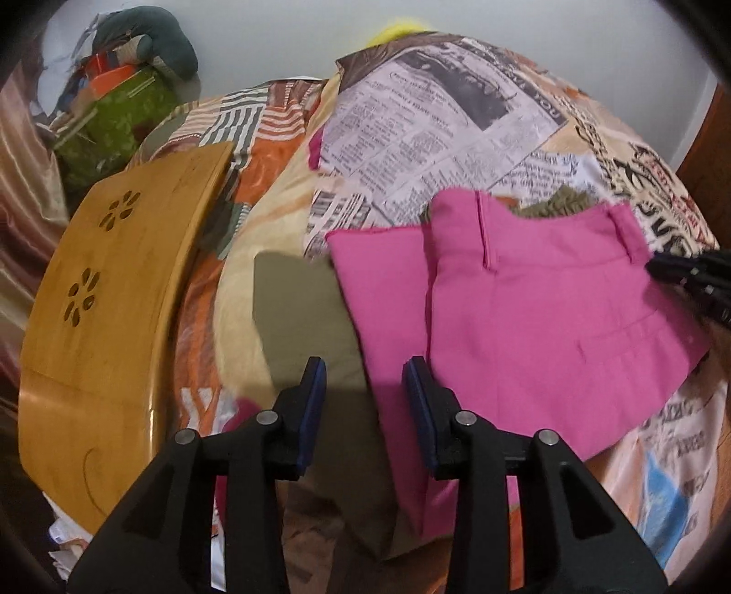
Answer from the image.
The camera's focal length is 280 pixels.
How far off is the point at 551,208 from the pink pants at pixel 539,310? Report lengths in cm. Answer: 13.9
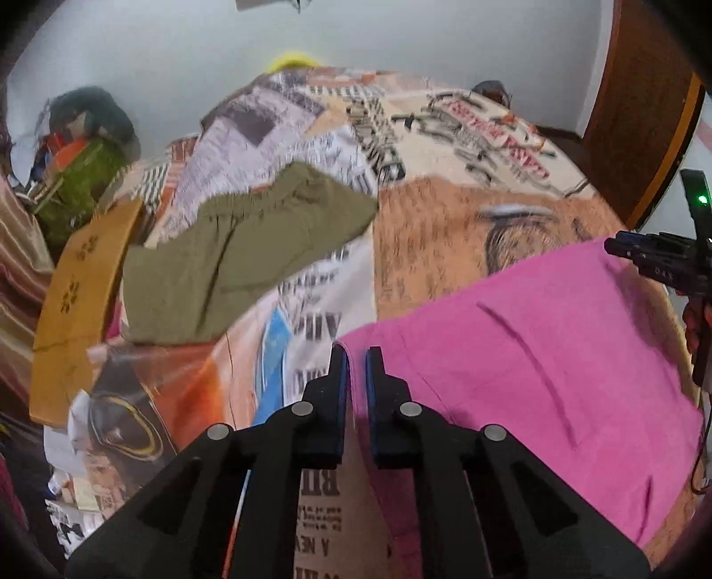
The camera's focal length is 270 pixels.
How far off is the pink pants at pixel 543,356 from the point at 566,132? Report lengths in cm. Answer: 240.6
